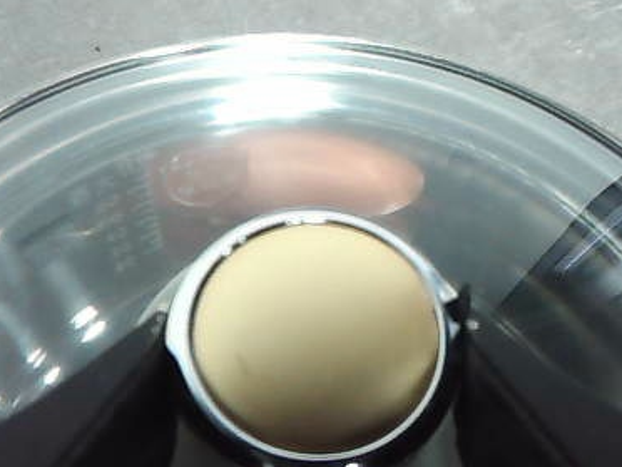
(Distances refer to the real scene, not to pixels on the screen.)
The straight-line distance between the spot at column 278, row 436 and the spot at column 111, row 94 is 14.7cm.
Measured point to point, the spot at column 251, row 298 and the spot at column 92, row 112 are 12.9cm apart.
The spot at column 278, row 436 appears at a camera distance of 10.3cm.
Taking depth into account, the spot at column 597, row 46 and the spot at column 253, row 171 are 28.6cm apart.
